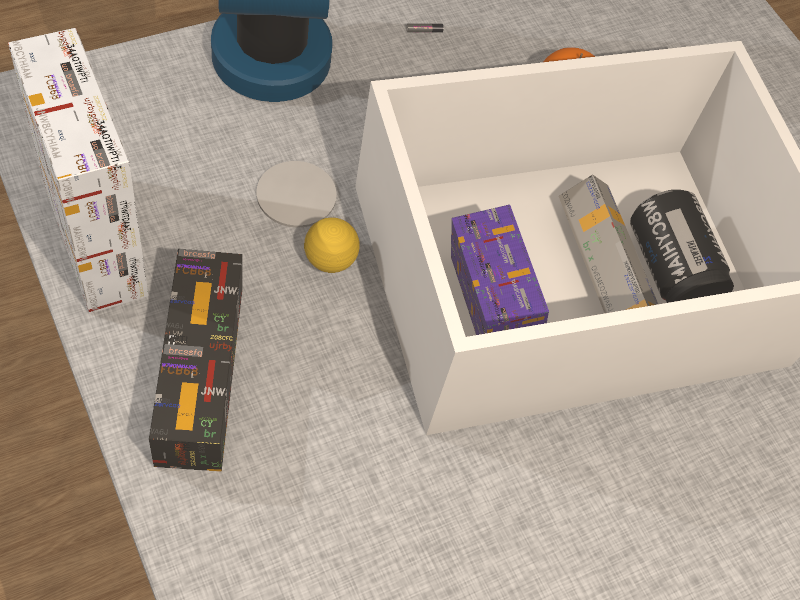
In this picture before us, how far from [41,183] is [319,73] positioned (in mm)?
328

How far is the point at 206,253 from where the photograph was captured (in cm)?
104.8

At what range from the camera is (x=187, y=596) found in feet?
3.099

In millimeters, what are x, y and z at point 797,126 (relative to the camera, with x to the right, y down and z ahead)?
(482, -210, 1321)

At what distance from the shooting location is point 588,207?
45.59 inches

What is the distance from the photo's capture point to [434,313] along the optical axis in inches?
37.45

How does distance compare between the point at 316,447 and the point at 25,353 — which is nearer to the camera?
the point at 316,447

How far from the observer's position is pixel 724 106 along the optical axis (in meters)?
1.166

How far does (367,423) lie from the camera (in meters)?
1.049

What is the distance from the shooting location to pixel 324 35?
1.254 metres

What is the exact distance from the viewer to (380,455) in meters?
1.034

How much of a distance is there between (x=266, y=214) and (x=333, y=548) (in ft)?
1.210

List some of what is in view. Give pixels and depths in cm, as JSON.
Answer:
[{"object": "box", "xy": [82, 167], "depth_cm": 89.6}]

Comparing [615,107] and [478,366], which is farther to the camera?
[615,107]

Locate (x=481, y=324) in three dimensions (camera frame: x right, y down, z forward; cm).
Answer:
(7.9, 2.4, 106.3)

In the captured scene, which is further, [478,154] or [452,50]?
[452,50]

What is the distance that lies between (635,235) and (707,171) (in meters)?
0.128

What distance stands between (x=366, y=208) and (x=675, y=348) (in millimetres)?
352
